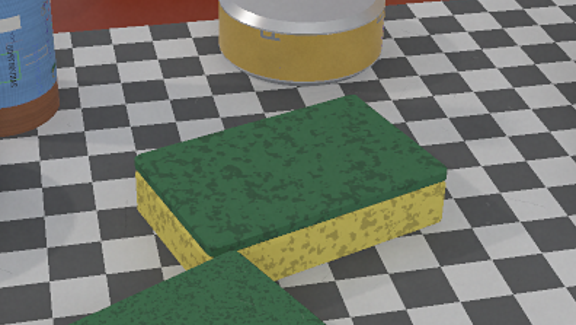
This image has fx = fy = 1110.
[INFO] point (339, 210) camera distance: 0.42 metres
[INFO] camera-to-point (210, 264) distance: 0.38 metres
[INFO] deeper of point (38, 209) and point (280, 8): Point (280, 8)
[INFO] point (163, 296)/point (358, 222) closer to camera: Point (163, 296)
[INFO] point (163, 268) z-depth: 0.43 metres
